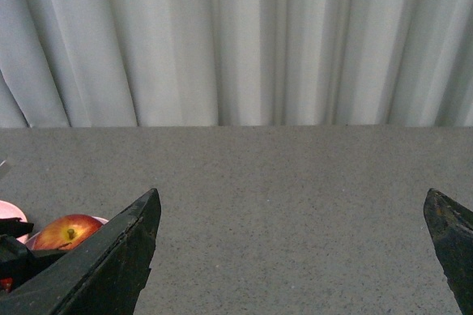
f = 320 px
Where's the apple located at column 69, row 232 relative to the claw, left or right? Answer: Left, I think.
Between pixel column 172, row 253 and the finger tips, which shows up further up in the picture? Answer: In the picture, the finger tips appear further up.
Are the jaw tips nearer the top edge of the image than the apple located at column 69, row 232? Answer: Yes.
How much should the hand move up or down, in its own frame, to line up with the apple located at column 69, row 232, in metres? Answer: You'd move 0.203 m down.
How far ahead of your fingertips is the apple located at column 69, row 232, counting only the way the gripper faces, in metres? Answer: 0.162 m from the fingertips.
